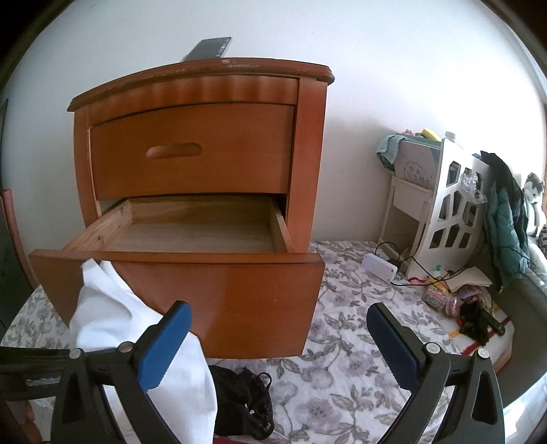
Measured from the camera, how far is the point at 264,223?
46.0 centimetres

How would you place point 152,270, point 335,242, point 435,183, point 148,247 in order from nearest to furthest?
point 152,270
point 148,247
point 435,183
point 335,242

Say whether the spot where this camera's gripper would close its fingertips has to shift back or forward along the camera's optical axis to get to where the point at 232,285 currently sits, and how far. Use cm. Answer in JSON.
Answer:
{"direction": "forward", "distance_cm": 3.8}

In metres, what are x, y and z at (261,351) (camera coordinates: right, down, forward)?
(-0.018, 0.125, 0.213)

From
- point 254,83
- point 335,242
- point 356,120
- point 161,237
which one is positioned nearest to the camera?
point 254,83

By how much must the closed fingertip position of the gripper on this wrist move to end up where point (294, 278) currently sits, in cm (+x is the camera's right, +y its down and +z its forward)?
(1.3, -0.6, 4.0)

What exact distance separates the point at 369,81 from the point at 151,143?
2.377 feet

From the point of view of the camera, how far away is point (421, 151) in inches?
19.04

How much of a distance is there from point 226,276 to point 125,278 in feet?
0.323

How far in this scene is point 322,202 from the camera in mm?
731

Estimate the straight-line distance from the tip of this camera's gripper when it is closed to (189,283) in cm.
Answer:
8.1

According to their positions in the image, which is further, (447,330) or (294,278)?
(447,330)

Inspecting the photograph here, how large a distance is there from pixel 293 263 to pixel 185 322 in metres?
0.094

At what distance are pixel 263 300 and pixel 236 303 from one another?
0.078ft

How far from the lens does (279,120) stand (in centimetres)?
27.9

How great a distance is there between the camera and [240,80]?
0.239 metres

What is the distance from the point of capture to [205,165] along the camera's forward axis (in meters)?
0.299

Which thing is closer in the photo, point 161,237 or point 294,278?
point 294,278

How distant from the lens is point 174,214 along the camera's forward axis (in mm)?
428

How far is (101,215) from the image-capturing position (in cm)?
31.2

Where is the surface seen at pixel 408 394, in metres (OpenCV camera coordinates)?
(0.244, 0.286, 0.253)

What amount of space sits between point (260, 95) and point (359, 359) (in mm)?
491

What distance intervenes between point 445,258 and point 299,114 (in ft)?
2.319

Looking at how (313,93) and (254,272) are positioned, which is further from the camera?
(313,93)

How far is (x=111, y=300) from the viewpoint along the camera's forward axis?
12.8 cm

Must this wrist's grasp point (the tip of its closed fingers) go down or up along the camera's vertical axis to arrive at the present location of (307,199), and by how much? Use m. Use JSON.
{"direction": "up", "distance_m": 0.104}

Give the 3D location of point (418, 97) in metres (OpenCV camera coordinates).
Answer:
(0.574, -0.583, 0.554)
